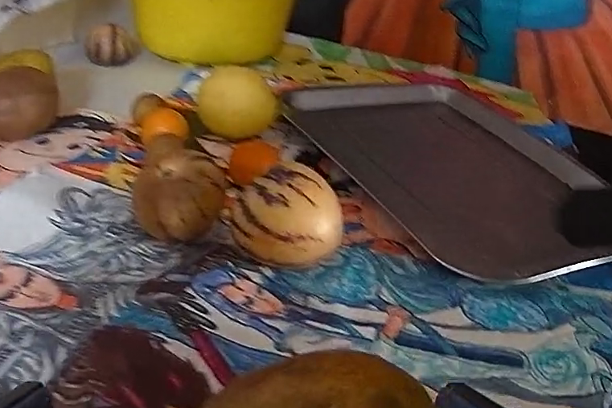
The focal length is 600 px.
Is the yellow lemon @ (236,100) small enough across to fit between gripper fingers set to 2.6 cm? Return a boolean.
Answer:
false
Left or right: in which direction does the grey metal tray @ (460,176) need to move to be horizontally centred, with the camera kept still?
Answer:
left
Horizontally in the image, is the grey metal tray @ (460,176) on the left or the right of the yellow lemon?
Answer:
right
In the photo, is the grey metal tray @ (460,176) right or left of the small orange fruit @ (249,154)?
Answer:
right
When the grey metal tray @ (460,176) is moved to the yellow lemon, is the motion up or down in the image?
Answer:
up
